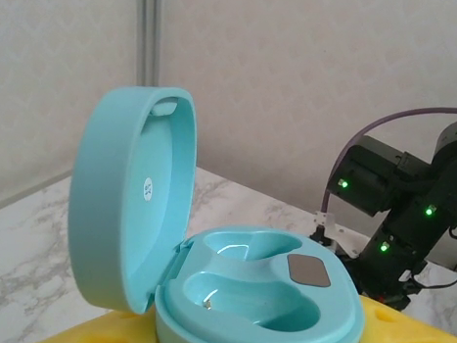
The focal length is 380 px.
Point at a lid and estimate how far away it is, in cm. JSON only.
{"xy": [123, 175], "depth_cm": 5.9}
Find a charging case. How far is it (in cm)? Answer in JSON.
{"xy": [260, 316], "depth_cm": 7.5}
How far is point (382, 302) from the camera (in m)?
0.40
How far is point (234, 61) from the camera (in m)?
0.75
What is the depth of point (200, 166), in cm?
89.2
